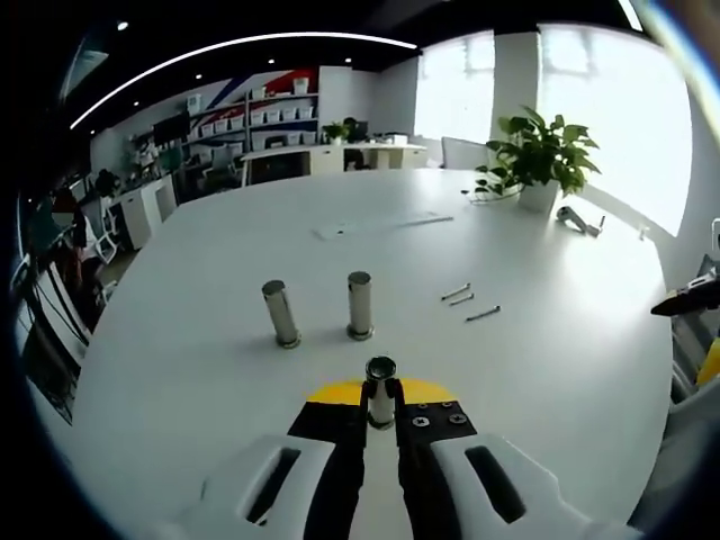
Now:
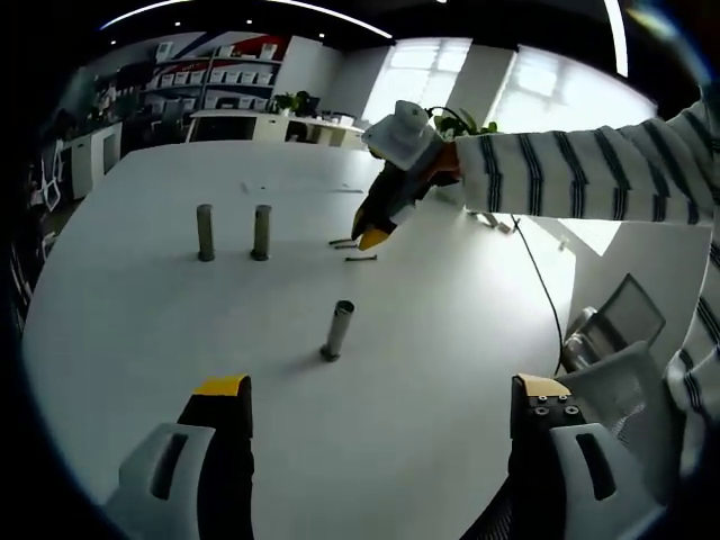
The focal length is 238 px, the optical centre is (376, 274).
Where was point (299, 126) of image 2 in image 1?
[355, 153]
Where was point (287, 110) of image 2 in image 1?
[338, 139]
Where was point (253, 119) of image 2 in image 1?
[306, 153]
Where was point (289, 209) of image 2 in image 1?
[380, 257]
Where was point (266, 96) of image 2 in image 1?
[312, 128]
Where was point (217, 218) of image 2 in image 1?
[294, 286]
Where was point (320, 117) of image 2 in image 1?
[373, 140]
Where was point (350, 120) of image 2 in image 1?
[404, 138]
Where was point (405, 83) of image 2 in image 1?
[446, 90]
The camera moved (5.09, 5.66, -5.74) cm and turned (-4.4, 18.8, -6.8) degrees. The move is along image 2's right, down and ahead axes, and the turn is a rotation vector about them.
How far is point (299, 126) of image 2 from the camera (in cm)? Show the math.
Match in image 1: (355, 153)
Lens distortion: too large to triangulate
Depth by eye ≈ 329.0 cm
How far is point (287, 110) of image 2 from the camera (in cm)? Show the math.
Match in image 1: (338, 139)
Lens distortion: too large to triangulate
Depth by eye ≈ 251.2 cm
